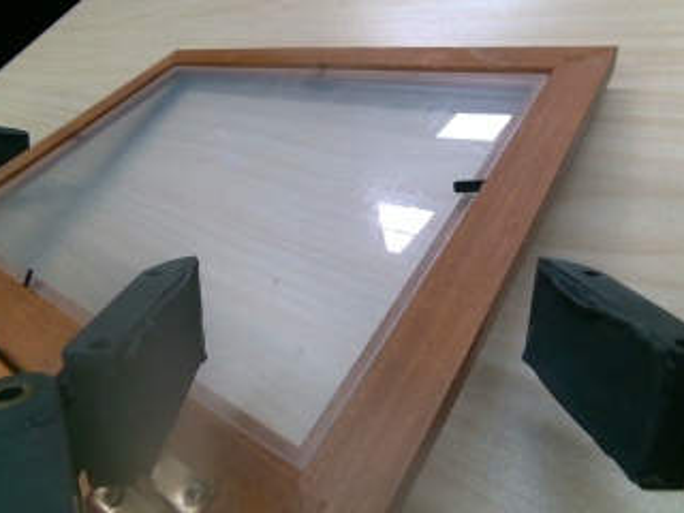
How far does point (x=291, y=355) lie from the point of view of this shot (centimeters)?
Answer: 15.8
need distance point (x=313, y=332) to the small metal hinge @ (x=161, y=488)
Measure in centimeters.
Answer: 8.6
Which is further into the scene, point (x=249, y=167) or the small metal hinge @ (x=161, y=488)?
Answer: point (x=249, y=167)
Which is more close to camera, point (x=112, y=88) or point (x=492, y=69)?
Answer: point (x=492, y=69)
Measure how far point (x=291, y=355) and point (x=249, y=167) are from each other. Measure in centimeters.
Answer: 10.9
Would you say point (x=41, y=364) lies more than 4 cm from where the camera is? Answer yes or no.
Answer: yes
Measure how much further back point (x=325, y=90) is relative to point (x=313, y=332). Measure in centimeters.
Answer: 8.2
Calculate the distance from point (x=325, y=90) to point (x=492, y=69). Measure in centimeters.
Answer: 8.5
